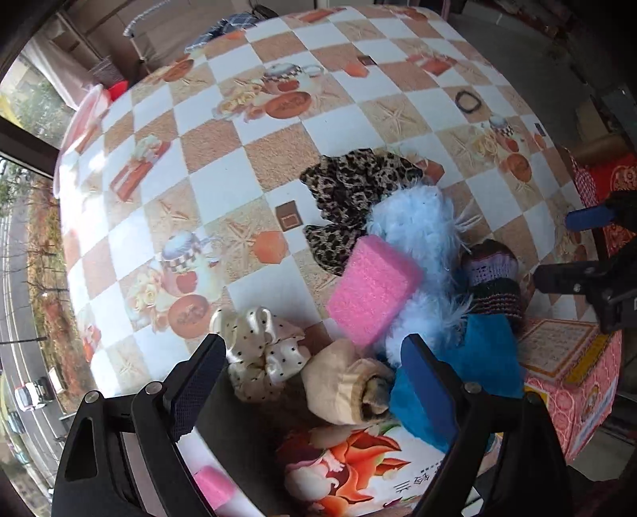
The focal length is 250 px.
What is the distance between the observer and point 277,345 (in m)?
0.17

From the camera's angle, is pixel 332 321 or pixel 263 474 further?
pixel 332 321

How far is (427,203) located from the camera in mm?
143

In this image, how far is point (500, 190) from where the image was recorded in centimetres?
20.9

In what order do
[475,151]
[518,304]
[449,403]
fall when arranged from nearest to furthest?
[449,403], [518,304], [475,151]

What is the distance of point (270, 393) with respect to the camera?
0.18 m

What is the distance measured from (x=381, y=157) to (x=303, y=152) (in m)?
0.08

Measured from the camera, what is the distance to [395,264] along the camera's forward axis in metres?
0.14

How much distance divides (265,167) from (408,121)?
165mm

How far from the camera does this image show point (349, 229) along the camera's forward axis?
0.593 feet

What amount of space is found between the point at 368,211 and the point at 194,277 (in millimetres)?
168

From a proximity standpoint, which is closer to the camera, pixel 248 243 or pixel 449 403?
pixel 449 403

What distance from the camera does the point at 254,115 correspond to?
0.741 ft

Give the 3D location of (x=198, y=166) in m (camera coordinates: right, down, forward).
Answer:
(-0.122, -0.113, 0.224)

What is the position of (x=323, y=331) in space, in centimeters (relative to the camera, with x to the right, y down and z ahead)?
(1.0, 5.2, 20.7)

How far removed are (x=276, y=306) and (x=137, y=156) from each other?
0.860 feet

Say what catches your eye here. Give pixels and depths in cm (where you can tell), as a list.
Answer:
- cream dotted scrunchie (265, 358): 16.9 cm
- leopard scrunchie (350, 191): 17.2 cm
- pink carton (565, 366)
- checked table (223, 143): 22.5 cm
- rolled beige cloth (344, 384): 14.5 cm
- pink block (213, 487)

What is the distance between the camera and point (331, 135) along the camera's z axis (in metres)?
0.22
